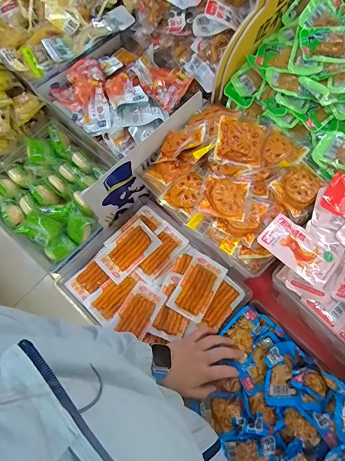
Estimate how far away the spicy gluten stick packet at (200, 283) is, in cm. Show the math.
Edge pixels: (213, 260), (181, 315)
True size ≈ 12.1 cm
Apparent size = sqrt((213 - 181)^2 + (315 - 260)^2) = 64 px
Focal length ≈ 320 px
Distance from the camera = focal length * true size / apparent size = 320 * 12.1 / 64 = 60.5 cm
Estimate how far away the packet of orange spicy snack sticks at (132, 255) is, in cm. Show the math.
Edge pixels: (104, 272), (150, 229)
True size ≈ 12.5 cm
Apparent size = sqrt((150 - 104)^2 + (272 - 229)^2) = 63 px
Distance from the camera = focal length * true size / apparent size = 320 * 12.5 / 63 = 63.5 cm
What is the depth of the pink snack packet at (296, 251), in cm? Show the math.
Edge pixels: (272, 220), (336, 270)
True size ≈ 13.5 cm
Apparent size = sqrt((336 - 272)^2 + (270 - 220)^2) = 81 px
Distance from the camera = focal length * true size / apparent size = 320 * 13.5 / 81 = 53.3 cm
